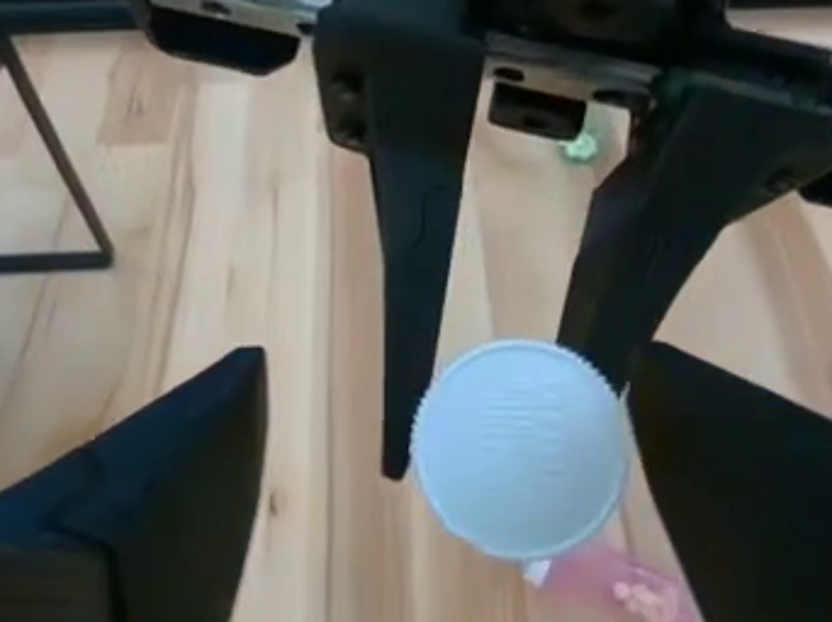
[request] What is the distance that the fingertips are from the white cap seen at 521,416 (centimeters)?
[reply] Approx. 1.5 centimeters.
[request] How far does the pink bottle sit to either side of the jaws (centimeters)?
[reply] Right: 7.8 centimeters.
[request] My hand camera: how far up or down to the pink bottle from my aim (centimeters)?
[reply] Down: 17.8 centimeters.
